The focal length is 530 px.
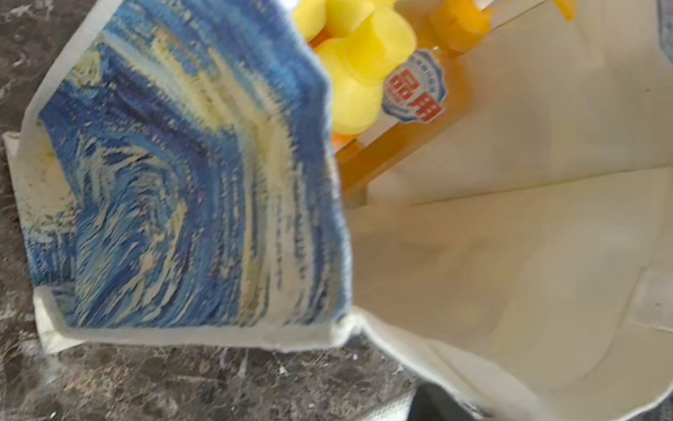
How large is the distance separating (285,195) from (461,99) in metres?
0.250

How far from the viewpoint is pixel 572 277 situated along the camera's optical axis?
36.7cm

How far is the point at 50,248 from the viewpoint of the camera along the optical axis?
34.7 cm

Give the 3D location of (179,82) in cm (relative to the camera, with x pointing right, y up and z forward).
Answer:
(-6.4, 4.9, 20.7)

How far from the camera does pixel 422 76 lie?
0.356 metres

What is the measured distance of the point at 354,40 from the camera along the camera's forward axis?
268 mm

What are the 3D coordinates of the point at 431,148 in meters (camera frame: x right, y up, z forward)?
(0.072, 0.051, 0.475)

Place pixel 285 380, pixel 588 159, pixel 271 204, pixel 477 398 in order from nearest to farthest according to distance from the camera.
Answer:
pixel 271 204
pixel 477 398
pixel 588 159
pixel 285 380

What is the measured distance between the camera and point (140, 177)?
25.6cm

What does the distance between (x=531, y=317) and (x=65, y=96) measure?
0.950 ft

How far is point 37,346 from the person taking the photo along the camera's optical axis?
32.8cm

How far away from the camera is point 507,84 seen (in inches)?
16.03

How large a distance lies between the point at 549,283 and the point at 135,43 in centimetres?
27.9

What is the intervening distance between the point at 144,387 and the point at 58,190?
0.463 feet

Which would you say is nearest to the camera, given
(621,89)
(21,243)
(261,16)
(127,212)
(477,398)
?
(261,16)

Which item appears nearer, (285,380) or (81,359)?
(81,359)

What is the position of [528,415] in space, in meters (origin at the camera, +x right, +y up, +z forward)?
(0.058, -0.060, 0.214)

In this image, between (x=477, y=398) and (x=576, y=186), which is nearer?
(x=477, y=398)

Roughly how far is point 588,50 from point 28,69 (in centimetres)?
40.4

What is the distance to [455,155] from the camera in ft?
1.526

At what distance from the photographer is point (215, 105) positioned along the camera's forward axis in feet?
0.661

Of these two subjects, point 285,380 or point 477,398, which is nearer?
point 477,398

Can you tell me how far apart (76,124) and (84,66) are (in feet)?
0.140
